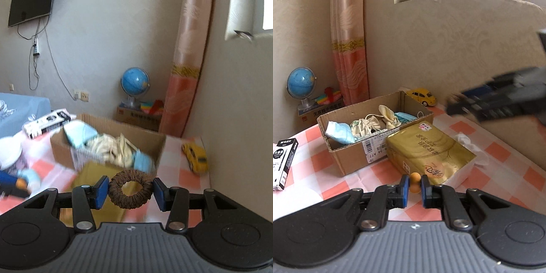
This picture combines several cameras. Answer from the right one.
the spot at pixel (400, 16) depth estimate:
18.5 in
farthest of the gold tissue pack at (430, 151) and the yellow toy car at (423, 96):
the yellow toy car
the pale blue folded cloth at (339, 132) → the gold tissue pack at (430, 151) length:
6.6 in
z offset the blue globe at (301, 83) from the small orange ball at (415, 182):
24.9 in
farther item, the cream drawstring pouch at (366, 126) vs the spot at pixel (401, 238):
the cream drawstring pouch at (366, 126)
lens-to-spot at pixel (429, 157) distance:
9.3 in
